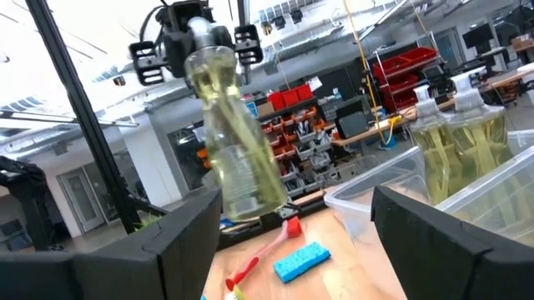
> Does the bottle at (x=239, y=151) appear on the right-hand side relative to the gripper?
no
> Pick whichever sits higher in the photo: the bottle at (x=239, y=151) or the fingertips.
the bottle at (x=239, y=151)
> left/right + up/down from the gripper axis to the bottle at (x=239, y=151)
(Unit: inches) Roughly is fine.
2in left / 2in down
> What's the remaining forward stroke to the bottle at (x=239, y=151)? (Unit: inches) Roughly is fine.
7in
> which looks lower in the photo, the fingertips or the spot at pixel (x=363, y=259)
the spot at pixel (x=363, y=259)
